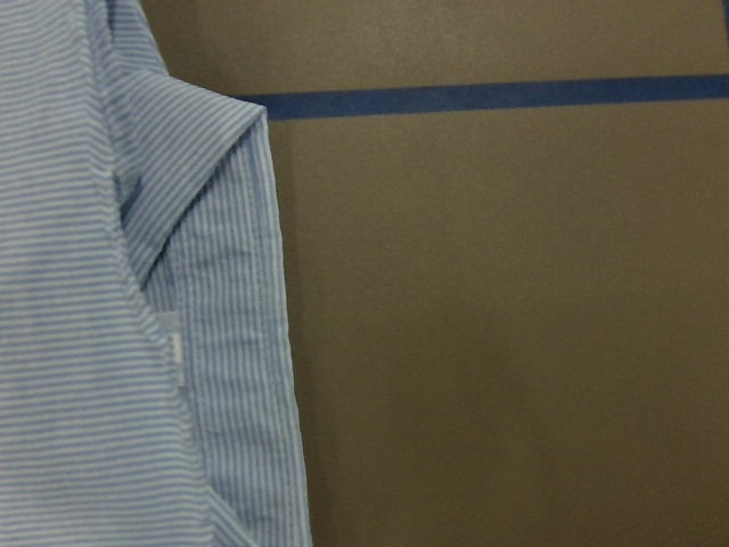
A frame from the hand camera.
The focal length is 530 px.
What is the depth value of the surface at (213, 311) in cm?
About 17.5 cm
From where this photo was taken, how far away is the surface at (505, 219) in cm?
About 19.5 cm
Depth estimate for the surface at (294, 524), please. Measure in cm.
About 17.8 cm
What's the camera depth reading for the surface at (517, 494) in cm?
About 18.8 cm
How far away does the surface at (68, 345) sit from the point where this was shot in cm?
About 16.0 cm
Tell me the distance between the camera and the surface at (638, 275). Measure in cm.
About 20.0 cm
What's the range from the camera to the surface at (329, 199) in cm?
About 18.8 cm
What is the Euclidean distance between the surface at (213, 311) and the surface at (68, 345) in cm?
About 4.3 cm
